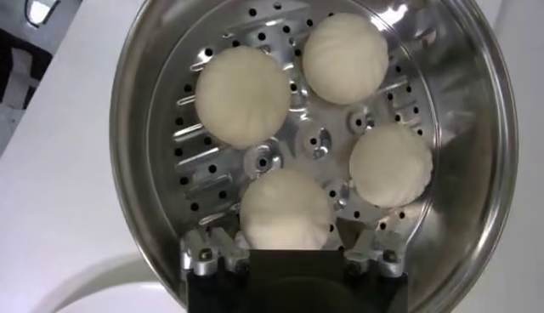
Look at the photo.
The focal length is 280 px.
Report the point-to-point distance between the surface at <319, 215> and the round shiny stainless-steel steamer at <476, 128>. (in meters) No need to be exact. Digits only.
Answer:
0.16
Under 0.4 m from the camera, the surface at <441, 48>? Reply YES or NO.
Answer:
YES
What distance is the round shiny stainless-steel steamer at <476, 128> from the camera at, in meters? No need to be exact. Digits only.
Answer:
0.24
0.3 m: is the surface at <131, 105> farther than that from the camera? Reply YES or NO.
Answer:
NO
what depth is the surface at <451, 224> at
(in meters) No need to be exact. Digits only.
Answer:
0.24
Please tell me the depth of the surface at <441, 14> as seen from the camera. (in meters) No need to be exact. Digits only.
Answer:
0.23
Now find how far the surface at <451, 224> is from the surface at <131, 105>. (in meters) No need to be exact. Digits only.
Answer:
0.26
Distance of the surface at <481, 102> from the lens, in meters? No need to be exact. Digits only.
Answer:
0.23
